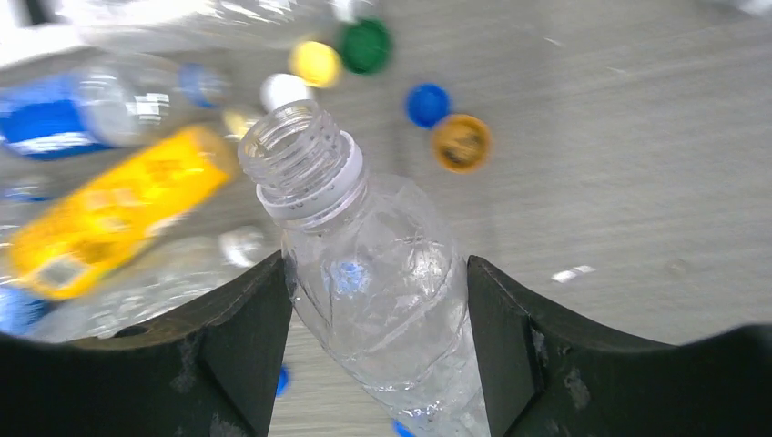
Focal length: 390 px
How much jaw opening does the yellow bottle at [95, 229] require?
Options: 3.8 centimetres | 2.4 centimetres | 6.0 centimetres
6.0 centimetres
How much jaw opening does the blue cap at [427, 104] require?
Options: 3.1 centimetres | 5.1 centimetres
3.1 centimetres
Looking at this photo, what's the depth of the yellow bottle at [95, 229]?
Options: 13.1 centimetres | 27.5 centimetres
27.5 centimetres
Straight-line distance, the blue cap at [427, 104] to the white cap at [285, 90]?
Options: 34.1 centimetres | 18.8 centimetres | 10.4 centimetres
10.4 centimetres
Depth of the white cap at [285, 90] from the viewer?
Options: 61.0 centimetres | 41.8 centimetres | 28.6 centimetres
28.6 centimetres
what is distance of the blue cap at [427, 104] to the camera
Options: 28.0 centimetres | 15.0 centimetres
28.0 centimetres
